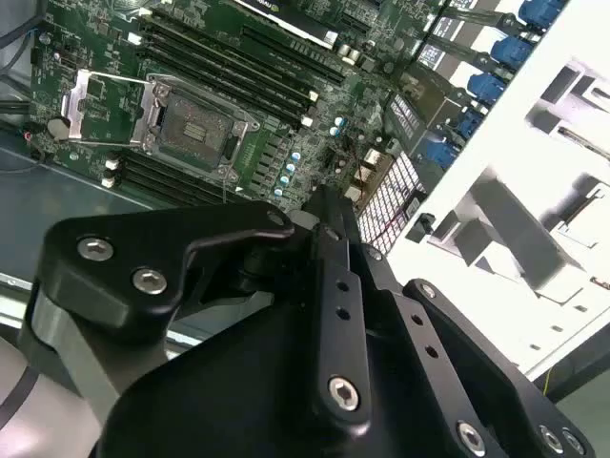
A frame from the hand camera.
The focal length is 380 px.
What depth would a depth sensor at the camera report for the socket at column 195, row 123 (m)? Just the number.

0.336

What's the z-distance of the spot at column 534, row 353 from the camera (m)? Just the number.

0.508

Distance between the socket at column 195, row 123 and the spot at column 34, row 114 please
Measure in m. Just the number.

0.148

